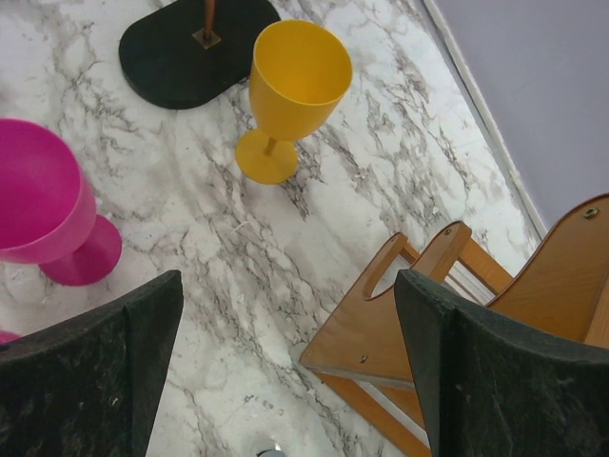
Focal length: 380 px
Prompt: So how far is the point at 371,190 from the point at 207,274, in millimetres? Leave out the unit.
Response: 229

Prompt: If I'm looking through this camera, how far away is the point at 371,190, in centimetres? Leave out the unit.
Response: 48.3

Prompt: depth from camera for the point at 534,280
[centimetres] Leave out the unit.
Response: 16.9

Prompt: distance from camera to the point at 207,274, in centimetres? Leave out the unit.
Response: 39.5

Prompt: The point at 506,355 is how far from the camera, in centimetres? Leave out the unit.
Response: 7.0

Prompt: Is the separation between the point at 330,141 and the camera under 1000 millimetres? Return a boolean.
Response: True

